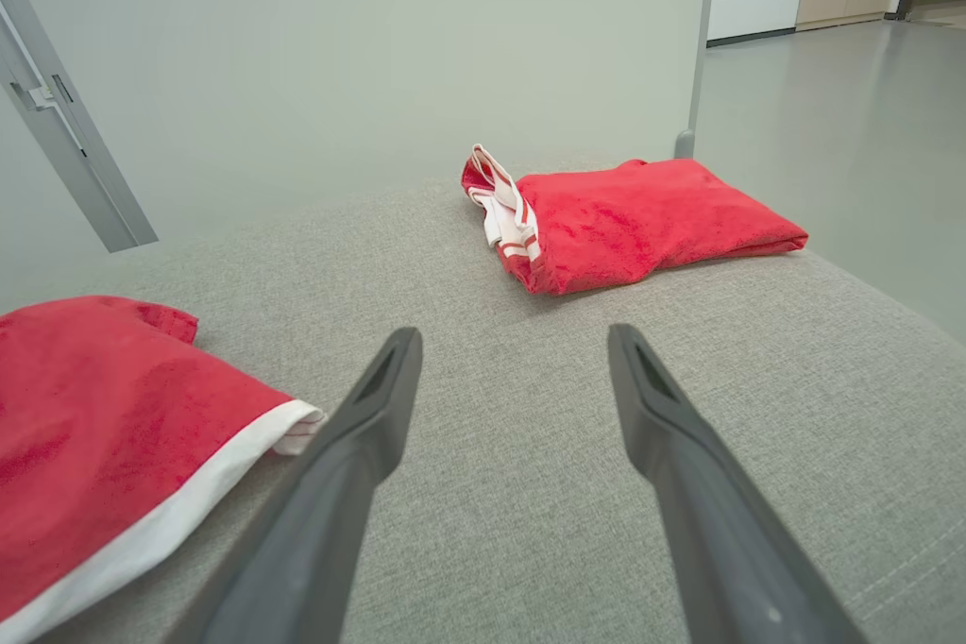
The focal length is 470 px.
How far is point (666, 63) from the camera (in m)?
0.832
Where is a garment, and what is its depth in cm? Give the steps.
Position in the image: (586, 229)
Opposite edges: (486, 218), (805, 239)
Size in pixels = sqrt((805 - 486)^2 + (239 - 218)^2) = 320 px
Actual size ≈ 22.0 cm
Depth = focal length * actual size / size in pixels = 470 * 22.0 / 320 = 32.3 cm
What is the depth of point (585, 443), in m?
0.207
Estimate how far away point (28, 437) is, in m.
0.174
